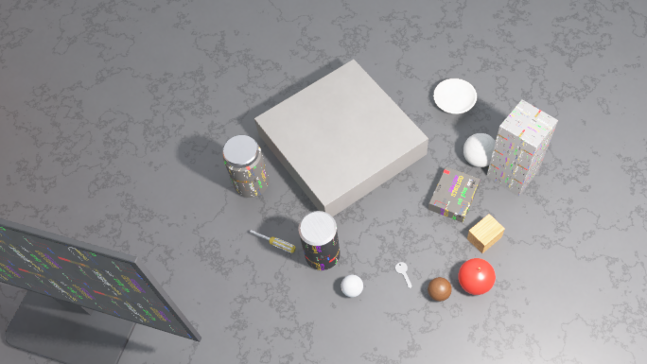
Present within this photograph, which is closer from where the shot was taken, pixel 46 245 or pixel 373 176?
pixel 46 245

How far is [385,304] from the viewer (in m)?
1.250

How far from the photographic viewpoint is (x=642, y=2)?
1.546m

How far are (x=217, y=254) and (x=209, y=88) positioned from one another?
0.394m

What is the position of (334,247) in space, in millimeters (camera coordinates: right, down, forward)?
(19, 115, 1228)

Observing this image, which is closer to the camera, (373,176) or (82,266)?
(82,266)

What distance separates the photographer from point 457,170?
4.398ft

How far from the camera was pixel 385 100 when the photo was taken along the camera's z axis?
1.392 m

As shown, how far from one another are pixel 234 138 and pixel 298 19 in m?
0.433

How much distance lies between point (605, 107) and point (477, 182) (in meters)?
0.341

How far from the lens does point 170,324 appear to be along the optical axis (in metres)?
1.081

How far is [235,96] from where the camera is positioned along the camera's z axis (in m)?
1.501

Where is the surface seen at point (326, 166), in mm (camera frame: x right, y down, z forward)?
(7, -29, 1328)

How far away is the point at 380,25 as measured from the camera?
5.147ft

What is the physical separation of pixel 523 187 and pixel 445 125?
21.2 centimetres

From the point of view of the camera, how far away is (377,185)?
1364 mm

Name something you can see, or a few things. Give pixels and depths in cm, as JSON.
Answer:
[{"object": "ball", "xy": [479, 149], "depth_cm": 132.0}, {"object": "box", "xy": [520, 147], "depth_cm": 120.7}, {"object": "monitor", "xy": [59, 279], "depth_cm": 104.7}]
